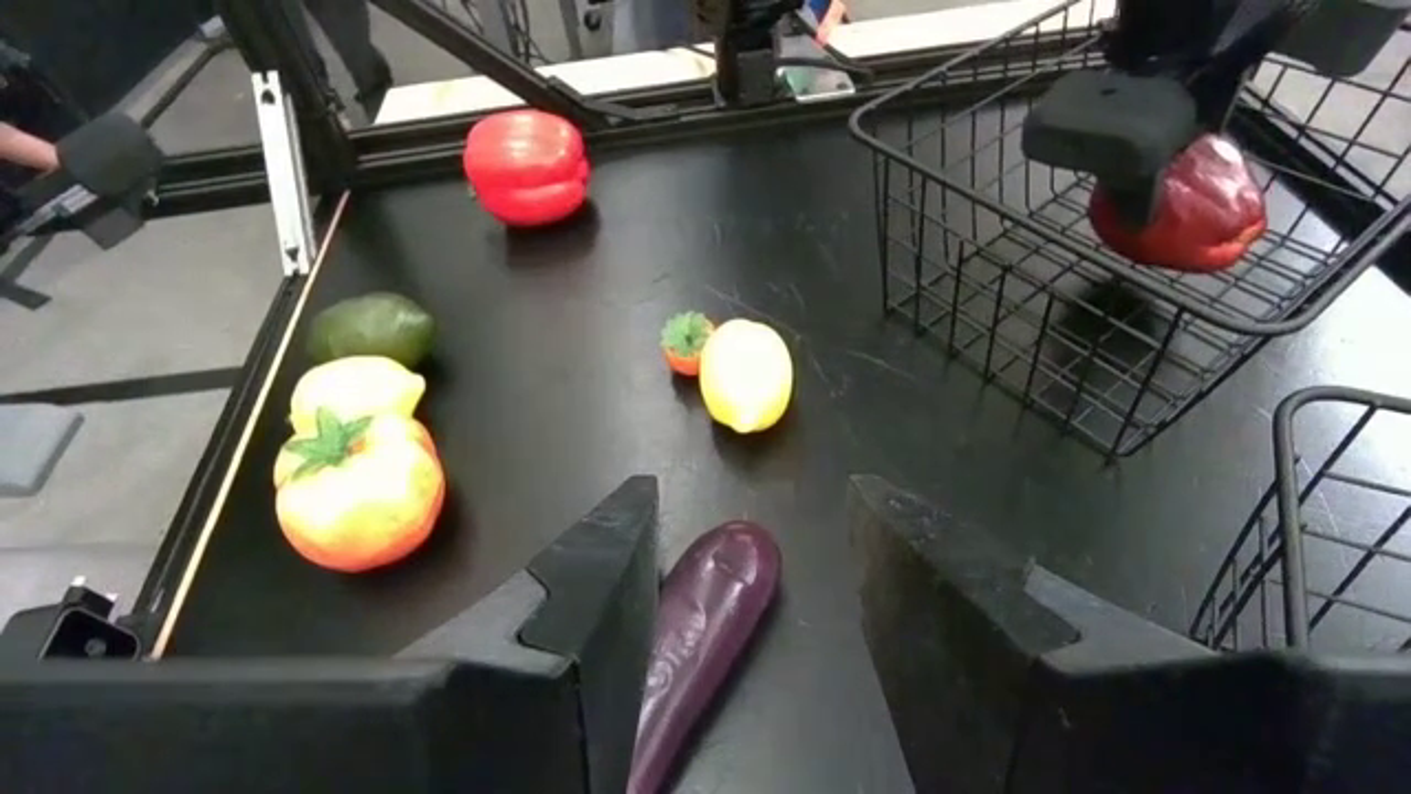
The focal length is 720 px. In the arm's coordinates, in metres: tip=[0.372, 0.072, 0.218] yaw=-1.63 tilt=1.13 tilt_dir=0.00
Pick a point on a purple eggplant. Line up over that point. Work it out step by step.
Purple eggplant: pixel (706, 629)
Spot straight below the gripper: below the image
Offset right in the image: about -0.032 m
Offset up in the image: about 0.070 m
Image right, in the arm's axes = (cos(yaw), sin(yaw)) = (cos(-1.63), sin(-1.63)) = (-0.059, -0.998)
Image up, in the arm's axes = (-sin(yaw), cos(yaw)) = (0.998, -0.059)
Move = offset right * image right + offset up * image up = -0.032 * (-0.059, -0.998) + 0.070 * (0.998, -0.059) = (0.072, 0.028) m
Goal = tip + move = (0.372, 0.072) + (0.072, 0.028) = (0.444, 0.100) m
Length of the move = sqrt(0.072^2 + 0.028^2) = 0.077 m
Lined up to begin with (within 0.02 m)? 0.077 >= 0.02, so no
